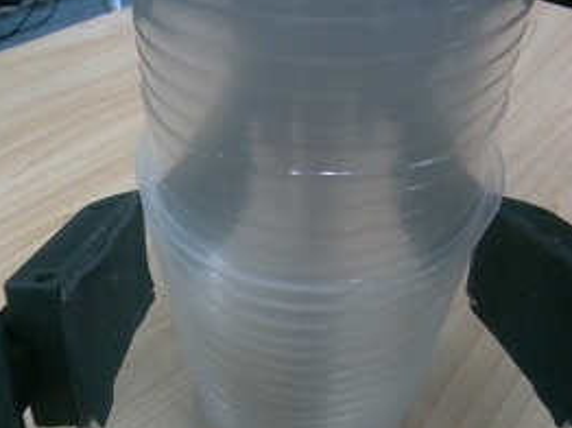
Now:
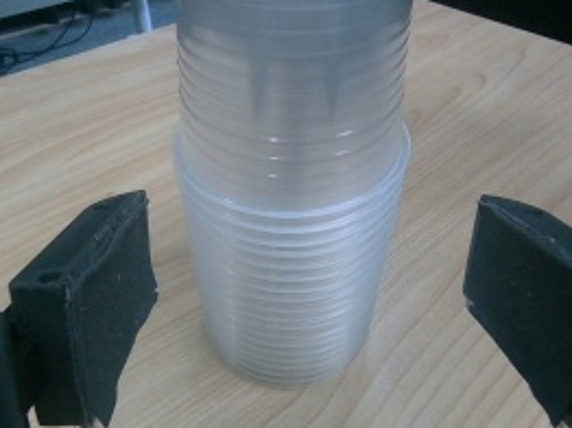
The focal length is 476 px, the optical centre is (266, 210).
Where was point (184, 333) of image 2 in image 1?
[166, 402]
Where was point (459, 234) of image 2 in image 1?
hidden
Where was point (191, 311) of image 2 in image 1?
[173, 371]
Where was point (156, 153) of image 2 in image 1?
[123, 161]
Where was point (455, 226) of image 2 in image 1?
hidden
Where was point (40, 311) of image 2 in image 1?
on the gripper
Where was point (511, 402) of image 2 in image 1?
out of view
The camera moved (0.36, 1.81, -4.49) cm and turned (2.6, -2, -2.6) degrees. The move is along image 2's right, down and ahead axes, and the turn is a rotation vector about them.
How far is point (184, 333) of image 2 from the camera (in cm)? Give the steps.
Same point in image 1: (166, 402)
Lens distortion: small
Corrected for the turn = (166, 402) rotated by (-2.6, 2, 2.6) degrees = (172, 422)
Parallax in y = 422 - 333 = 89 px
Pixels from centre = 422 - 210 = 212 px
Depth = (focal length * move down - pixels from centre * move ahead) / parallax = (476 * 1.81 - 212 * (-4.49)) / 89 = (861.56 - (-951.88)) / 89 = 1813.44 / 89 = 20.4 cm
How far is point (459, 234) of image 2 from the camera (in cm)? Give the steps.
Same point in image 1: hidden, so can't triangulate
Depth by eye ~ 24.1 cm
